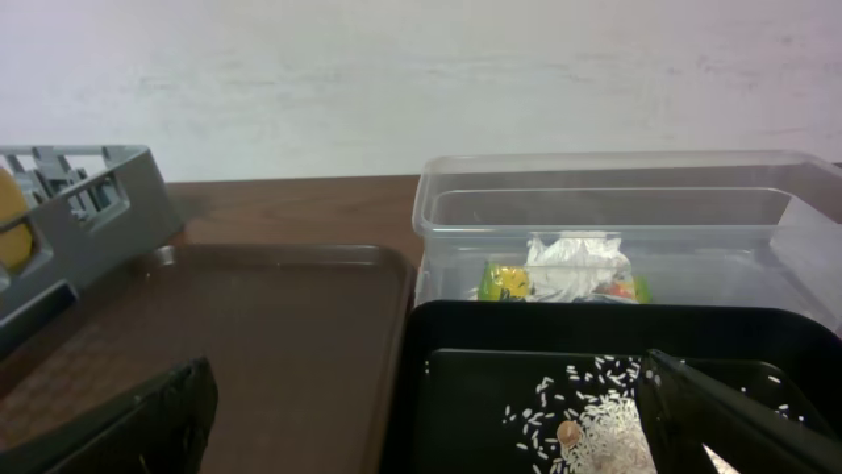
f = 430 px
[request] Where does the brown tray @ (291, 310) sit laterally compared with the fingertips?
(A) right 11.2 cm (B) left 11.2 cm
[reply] B
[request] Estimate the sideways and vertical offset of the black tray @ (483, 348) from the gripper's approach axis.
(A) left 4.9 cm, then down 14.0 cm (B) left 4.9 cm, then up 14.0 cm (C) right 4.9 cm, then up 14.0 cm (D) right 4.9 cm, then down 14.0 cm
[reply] D
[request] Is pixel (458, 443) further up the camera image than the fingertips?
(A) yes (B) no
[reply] B
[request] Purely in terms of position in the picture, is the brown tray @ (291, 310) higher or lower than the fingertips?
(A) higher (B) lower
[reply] A
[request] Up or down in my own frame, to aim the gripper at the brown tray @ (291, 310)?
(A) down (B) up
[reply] A
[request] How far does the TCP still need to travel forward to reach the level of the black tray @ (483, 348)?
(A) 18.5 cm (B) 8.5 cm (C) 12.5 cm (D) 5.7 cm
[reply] A
